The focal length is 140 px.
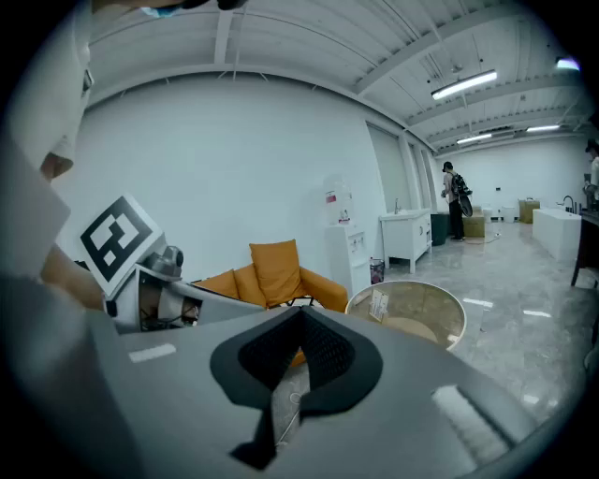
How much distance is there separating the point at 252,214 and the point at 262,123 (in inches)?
37.45

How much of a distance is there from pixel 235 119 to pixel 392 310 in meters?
2.058

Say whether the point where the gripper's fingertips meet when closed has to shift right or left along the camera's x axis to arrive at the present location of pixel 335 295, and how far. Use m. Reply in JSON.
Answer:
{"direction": "right", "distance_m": 0.204}

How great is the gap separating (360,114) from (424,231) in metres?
2.146

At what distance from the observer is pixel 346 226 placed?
1203mm

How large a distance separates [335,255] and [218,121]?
1728 millimetres

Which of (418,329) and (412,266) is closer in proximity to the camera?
(418,329)

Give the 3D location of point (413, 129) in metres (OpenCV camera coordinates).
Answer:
(2.718, -2.614, 2.359)

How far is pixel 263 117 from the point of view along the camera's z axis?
3.792 feet

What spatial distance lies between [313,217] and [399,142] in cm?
331.1

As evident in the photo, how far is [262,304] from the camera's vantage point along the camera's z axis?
93.2 centimetres

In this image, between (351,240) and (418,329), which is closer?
(418,329)

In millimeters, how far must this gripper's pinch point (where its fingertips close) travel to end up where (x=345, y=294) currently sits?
747

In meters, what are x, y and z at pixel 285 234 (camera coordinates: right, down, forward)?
(-0.137, -0.028, 1.287)

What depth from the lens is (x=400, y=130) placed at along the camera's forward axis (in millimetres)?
2381

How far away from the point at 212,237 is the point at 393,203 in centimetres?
289.2

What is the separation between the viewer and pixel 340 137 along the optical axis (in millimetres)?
1582

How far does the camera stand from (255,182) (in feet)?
3.808

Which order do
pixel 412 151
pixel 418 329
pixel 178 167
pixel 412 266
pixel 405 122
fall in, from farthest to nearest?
pixel 412 151 > pixel 405 122 > pixel 412 266 > pixel 178 167 > pixel 418 329

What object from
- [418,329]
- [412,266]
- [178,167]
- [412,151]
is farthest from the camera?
[412,151]

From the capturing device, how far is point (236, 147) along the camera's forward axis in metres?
1.070

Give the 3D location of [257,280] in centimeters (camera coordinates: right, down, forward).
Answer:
(-32.8, 32.7, 102.7)

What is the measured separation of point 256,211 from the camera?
1.173 meters

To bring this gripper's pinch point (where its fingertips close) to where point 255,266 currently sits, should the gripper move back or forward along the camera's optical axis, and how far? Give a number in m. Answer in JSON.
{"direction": "forward", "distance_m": 0.949}

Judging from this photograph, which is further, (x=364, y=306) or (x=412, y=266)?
(x=412, y=266)

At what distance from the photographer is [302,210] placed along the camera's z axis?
135.9 cm

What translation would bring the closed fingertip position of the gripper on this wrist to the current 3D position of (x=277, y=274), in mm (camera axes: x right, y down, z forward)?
(-170, 229, 933)
